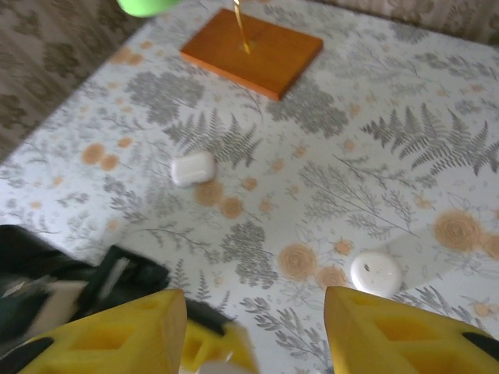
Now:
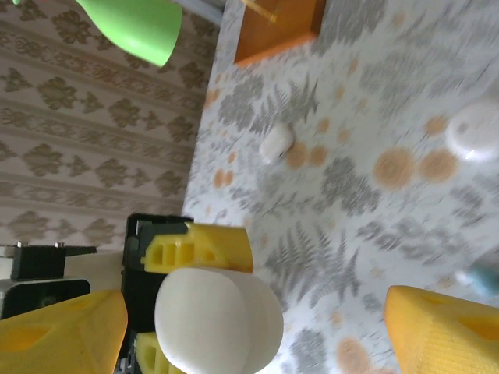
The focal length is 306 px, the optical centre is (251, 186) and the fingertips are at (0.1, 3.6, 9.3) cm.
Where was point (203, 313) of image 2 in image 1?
out of view
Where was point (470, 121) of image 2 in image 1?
[373, 265]
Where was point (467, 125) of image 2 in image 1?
[370, 267]
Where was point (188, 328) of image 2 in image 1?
out of view
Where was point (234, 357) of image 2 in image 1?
out of view
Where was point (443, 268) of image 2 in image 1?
[304, 363]
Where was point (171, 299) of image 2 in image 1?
out of view
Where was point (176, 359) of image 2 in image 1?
out of view
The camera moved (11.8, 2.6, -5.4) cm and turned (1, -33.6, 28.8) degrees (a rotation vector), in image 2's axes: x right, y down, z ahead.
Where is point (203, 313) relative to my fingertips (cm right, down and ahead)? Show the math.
Same point in image 1: out of view, so can't triangulate
Depth ~ 11.5 cm
Right of the camera = (x - centre x) * depth / focal length = (203 - 251) * 11.5 / 306 = -1.8 cm
Down from the camera = (y - centre y) * depth / focal length = (313 - 186) * 11.5 / 306 = 4.8 cm
From the fingertips = (right, down, depth) - fingertips = (-1.8, 4.8, 11.5) - (0.1, 3.6, 9.3) = (-1.9, 1.2, 2.2) cm
Is that point where the fingertips would close? no
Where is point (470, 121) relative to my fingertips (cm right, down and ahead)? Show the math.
Same point in image 1: (373, 265)
Lens distortion: small
With the camera's turn undone = (373, 265) rotated by (-1, 33.6, -28.8) degrees = (739, 144)
Disparity in x = 739 - 470 = 269 px
Pixels from centre = 739 - 251 = 488 px
Depth = (focal length * move right - pixels from centre * move ahead) / disparity = (306 * 11.8 - 488 * (-5.4)) / 269 = (3610.8 - (-2635.2)) / 269 = 6246 / 269 = 23.2 cm
Right of the camera ~ 16.9 cm
Down from the camera ~ -5.1 cm
From the fingertips = (right, down, depth) - fingertips = (16.9, -5.1, 23.2) - (0.1, 3.6, 9.3) = (16.8, -8.7, 13.9) cm
Is that point where the fingertips would close? no
